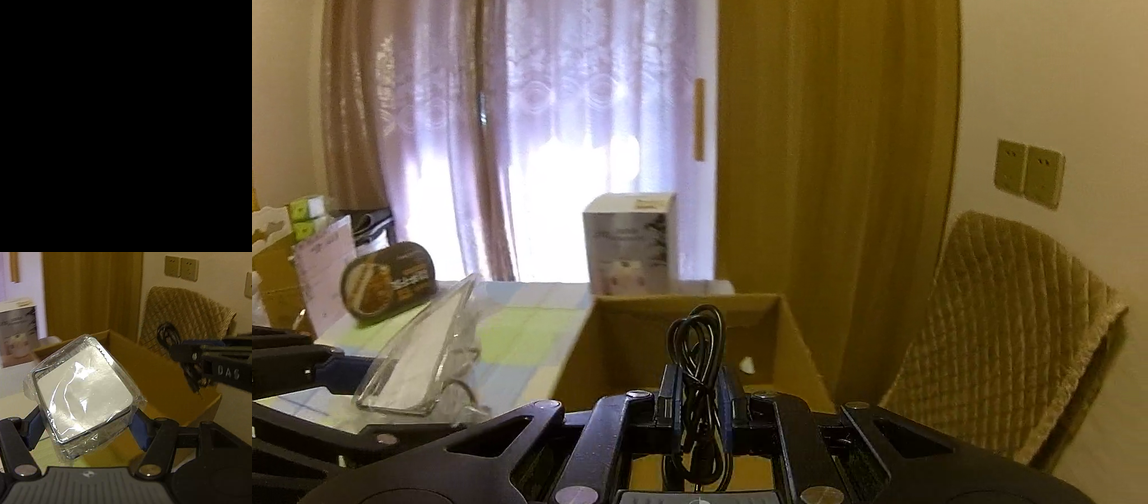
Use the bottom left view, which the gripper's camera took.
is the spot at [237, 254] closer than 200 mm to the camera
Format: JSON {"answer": false}
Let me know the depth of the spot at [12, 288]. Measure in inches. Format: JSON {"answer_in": 40.1}
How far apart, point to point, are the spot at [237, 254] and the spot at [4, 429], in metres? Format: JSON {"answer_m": 0.819}
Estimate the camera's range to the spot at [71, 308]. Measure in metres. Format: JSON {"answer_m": 0.782}
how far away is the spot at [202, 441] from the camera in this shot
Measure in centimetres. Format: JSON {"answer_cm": 8.2}
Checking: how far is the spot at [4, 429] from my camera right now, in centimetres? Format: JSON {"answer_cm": 8.4}
